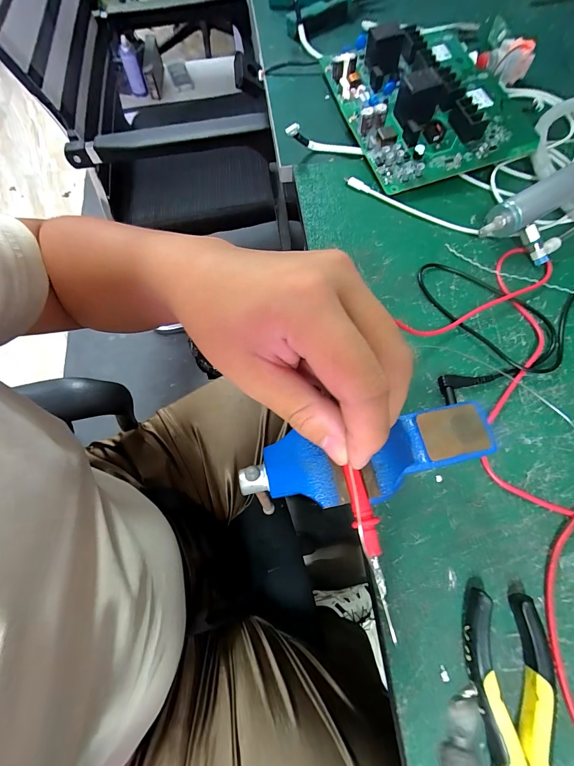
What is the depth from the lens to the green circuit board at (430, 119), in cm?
39.4
